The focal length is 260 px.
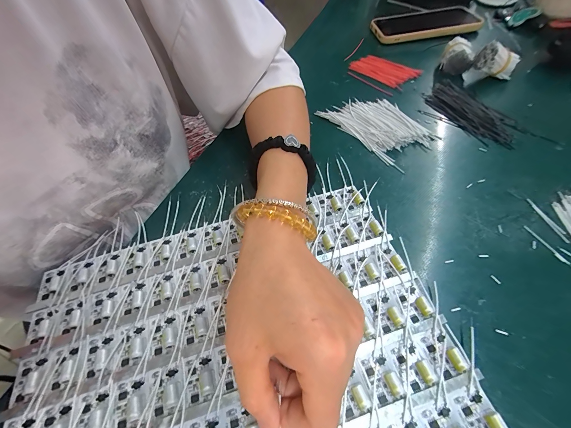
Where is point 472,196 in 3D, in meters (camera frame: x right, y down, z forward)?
(0.177, -0.017, 0.243)

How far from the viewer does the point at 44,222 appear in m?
0.201

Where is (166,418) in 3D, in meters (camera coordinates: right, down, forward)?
(-0.074, 0.126, 0.158)

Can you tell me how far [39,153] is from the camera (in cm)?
17.1

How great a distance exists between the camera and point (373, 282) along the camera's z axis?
201 mm

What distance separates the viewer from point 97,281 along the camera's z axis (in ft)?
0.700

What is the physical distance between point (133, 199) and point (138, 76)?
0.355 ft

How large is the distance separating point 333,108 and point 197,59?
17.1 centimetres

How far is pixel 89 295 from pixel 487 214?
13.61 inches

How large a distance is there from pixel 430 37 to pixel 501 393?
0.502 metres

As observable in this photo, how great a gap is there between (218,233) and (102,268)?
0.337 ft

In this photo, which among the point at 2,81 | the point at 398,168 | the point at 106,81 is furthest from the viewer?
the point at 398,168

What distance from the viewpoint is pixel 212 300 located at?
200 millimetres

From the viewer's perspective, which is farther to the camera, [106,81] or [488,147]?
[488,147]

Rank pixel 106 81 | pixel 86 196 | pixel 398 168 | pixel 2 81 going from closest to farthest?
pixel 2 81 → pixel 106 81 → pixel 86 196 → pixel 398 168

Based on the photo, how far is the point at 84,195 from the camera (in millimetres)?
205

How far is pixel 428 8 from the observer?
50.2 centimetres

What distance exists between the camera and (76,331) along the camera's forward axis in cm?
18.9

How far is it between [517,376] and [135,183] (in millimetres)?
318

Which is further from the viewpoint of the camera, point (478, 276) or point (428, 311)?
point (478, 276)

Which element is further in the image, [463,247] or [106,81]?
[463,247]

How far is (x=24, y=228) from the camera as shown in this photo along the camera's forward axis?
0.632ft

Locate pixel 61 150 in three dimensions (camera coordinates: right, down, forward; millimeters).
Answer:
(-156, -44, 178)
